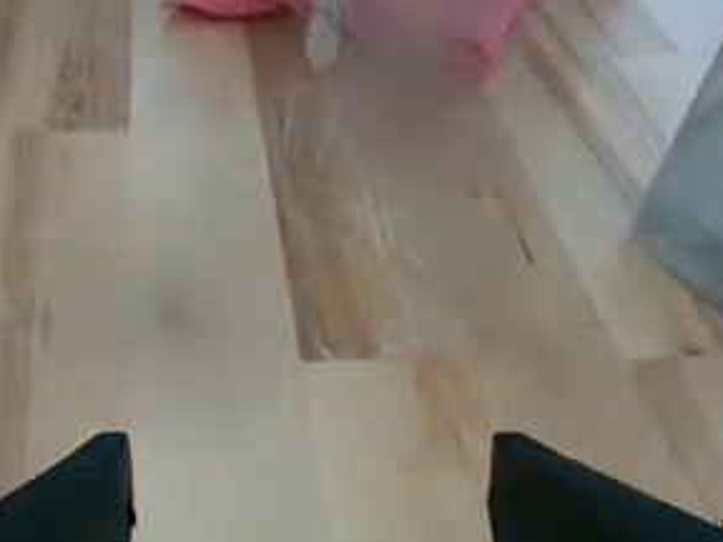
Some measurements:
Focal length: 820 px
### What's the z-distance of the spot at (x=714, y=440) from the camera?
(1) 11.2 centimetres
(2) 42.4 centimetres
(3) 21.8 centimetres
(3)

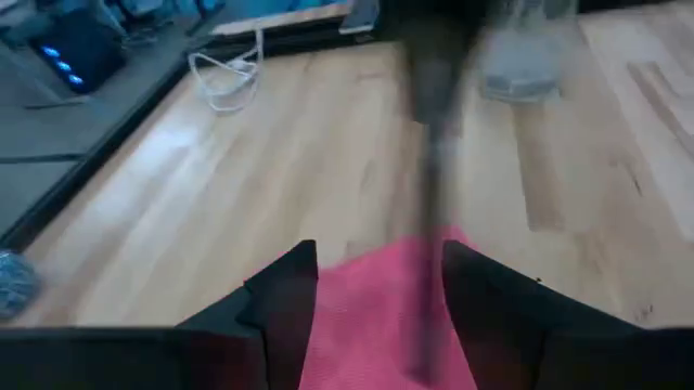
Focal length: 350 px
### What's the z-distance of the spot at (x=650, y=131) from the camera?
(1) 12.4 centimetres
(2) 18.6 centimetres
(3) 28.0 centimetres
(3)

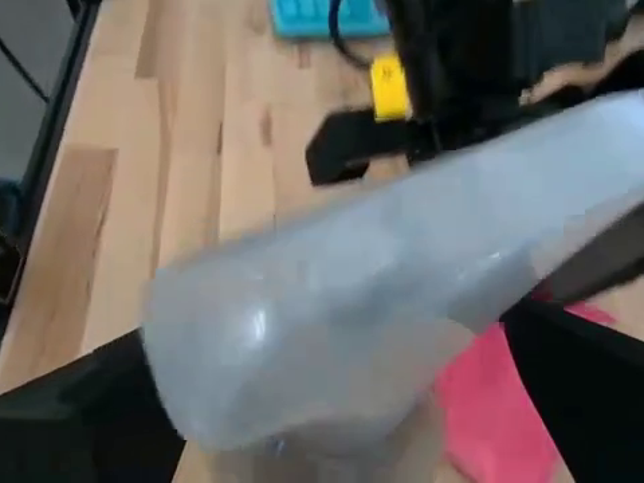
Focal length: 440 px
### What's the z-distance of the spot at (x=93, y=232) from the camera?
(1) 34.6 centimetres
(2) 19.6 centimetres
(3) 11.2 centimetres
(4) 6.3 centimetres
(1)

